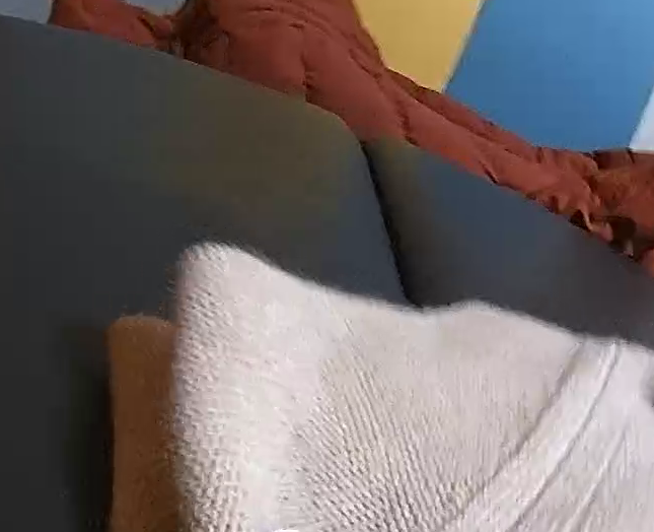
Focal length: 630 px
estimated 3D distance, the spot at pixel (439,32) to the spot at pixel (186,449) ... 0.876m
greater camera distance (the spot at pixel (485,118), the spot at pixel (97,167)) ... the spot at pixel (485,118)
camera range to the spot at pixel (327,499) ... 0.144m
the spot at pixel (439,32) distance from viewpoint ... 0.881m
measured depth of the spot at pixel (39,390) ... 0.156m
